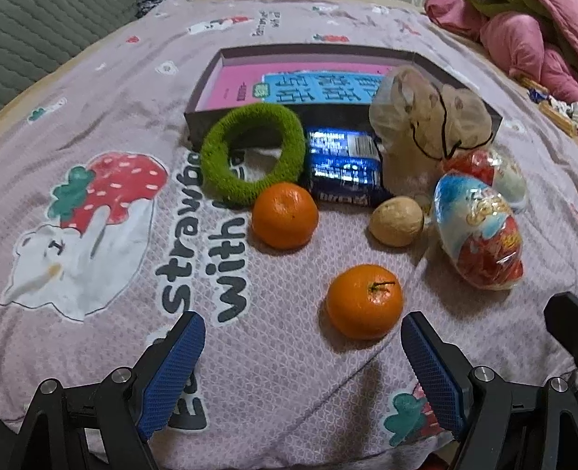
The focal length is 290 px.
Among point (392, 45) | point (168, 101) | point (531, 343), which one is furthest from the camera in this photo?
point (392, 45)

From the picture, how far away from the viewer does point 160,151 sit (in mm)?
223

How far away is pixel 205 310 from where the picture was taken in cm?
14.5

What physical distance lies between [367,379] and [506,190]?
0.153 m

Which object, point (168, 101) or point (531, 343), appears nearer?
point (531, 343)

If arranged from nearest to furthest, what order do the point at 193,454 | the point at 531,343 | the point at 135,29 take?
the point at 193,454, the point at 531,343, the point at 135,29

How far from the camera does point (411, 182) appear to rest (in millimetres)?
207

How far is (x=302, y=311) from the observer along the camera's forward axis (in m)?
0.146

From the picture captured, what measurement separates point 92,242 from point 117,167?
71 mm

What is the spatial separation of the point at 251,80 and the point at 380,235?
0.268 meters

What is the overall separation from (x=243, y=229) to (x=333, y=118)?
0.382 feet

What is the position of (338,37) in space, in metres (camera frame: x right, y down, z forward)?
(0.092, -0.393, 0.469)

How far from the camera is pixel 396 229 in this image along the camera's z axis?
0.531 feet

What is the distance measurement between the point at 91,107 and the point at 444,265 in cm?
42.7

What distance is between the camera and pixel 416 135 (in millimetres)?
168

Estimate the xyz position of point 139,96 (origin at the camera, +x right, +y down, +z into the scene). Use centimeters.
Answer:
(-19.2, -17.5, 29.9)

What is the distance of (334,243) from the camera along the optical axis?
0.174 meters

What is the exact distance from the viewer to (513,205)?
0.516 ft

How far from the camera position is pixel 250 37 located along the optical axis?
1.474 feet

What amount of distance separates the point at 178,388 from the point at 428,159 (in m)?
0.193

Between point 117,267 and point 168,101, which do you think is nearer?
point 117,267

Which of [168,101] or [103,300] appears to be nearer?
[103,300]

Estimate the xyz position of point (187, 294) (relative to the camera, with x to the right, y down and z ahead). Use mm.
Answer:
(-56, 32, 149)
